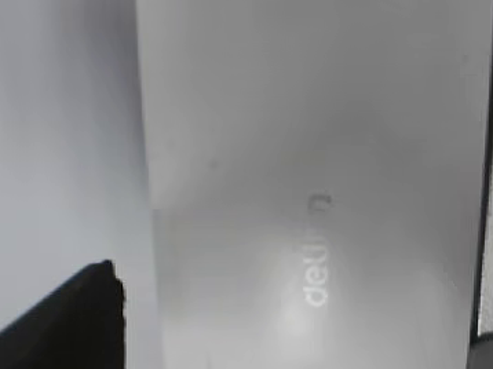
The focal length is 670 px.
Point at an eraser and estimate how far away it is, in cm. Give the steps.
Location: (318, 132)
Opposite edges: (149, 180), (482, 180)
Size in pixels = 482 - 149 = 333 px
Actual size ≈ 6.4 cm
Depth = focal length × actual size / size in pixels = 670 × 6.4 / 333 = 12.9 cm
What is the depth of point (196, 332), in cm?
13.3
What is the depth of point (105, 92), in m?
0.161
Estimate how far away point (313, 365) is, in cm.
13.9
